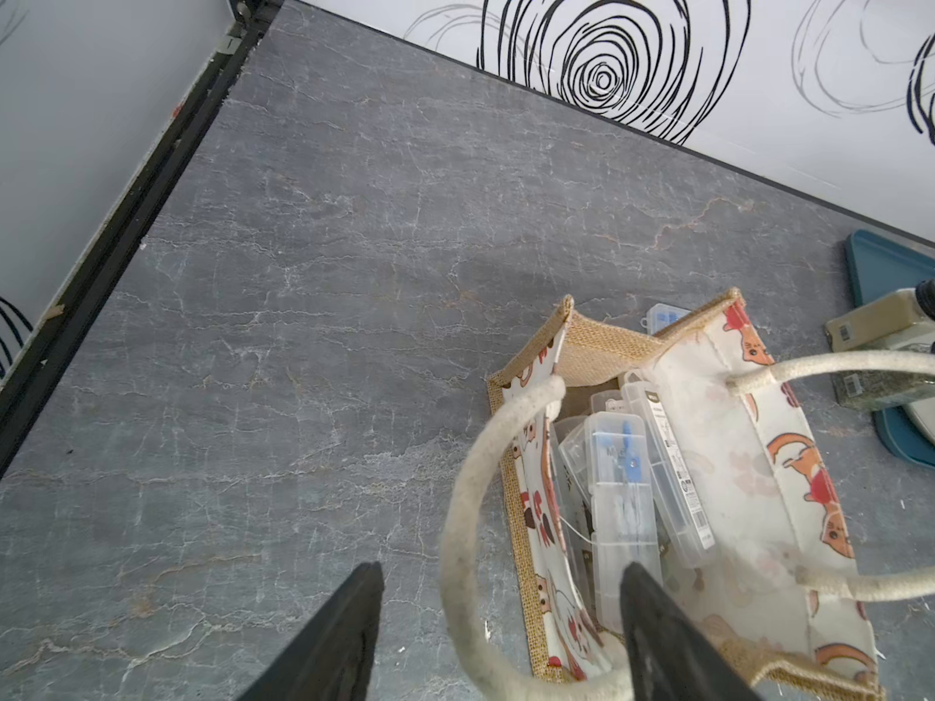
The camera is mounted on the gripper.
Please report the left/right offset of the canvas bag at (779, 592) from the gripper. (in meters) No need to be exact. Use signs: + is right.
0.17
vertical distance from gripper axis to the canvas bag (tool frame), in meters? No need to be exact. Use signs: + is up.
-0.14
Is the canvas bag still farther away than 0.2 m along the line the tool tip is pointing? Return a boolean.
false
